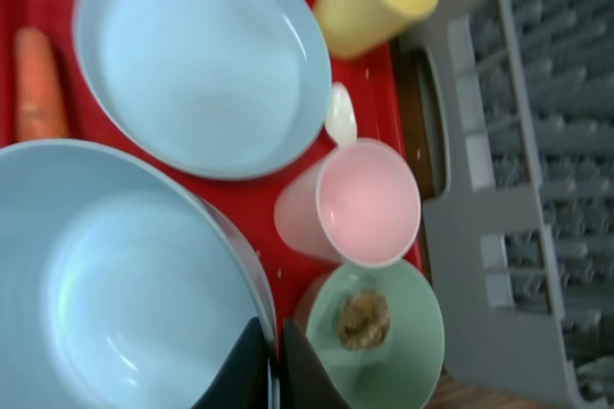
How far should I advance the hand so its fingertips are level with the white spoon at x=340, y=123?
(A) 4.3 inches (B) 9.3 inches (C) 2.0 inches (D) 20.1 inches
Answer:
B
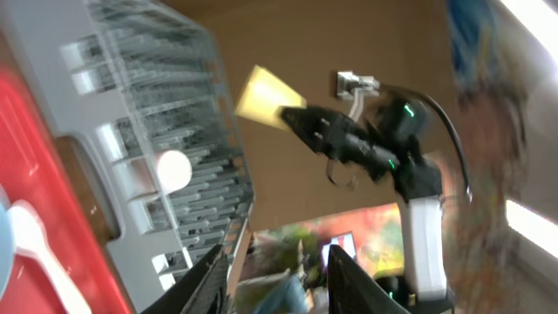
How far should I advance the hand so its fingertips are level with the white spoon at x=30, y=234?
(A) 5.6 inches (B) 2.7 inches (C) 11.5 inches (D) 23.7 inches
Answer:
A
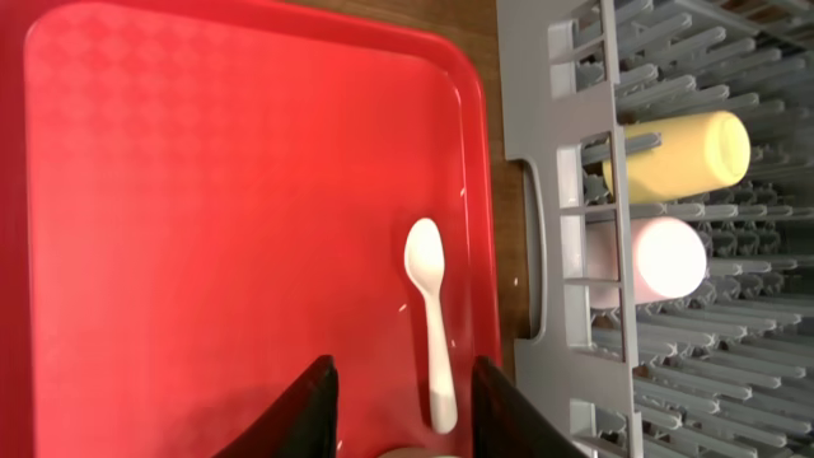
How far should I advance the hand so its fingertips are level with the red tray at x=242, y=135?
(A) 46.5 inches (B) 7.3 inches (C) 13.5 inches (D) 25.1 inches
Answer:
B
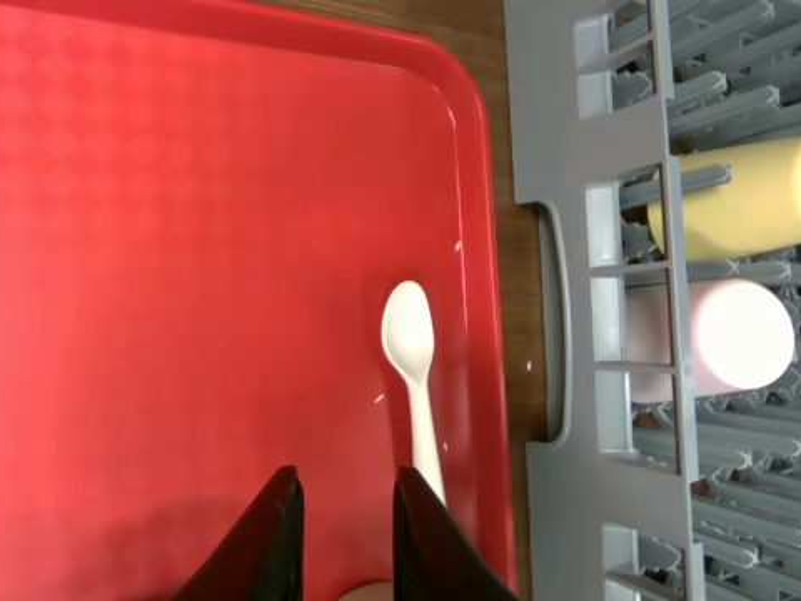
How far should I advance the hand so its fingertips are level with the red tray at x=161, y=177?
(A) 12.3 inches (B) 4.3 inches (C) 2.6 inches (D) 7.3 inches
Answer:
D
